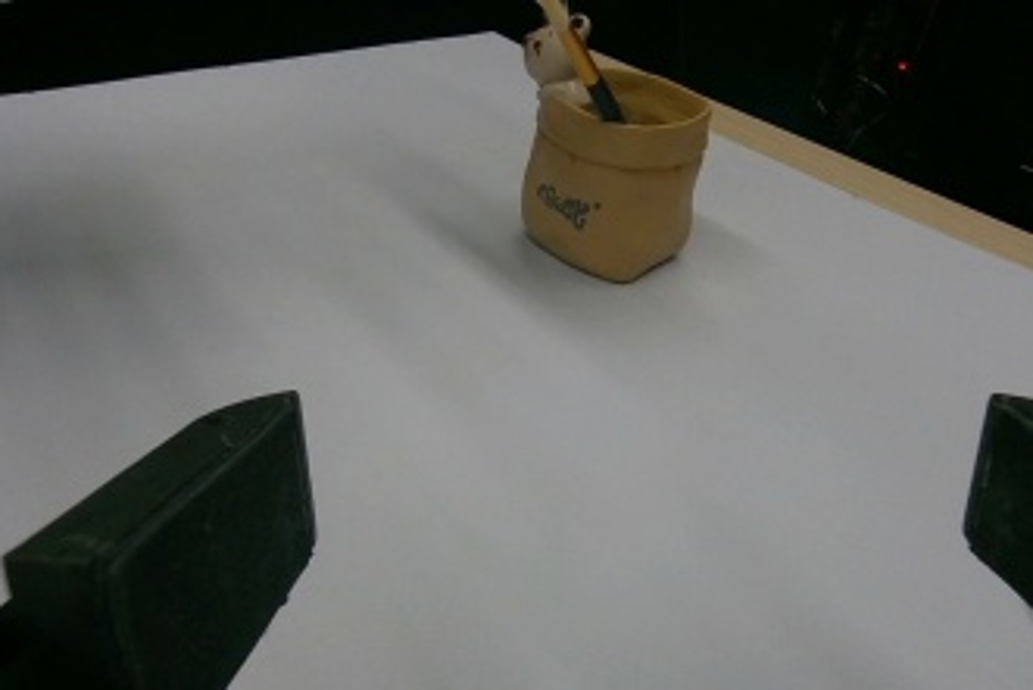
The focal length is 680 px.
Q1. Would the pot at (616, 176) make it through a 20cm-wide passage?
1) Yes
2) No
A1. 1

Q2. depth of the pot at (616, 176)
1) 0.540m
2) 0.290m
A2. 2

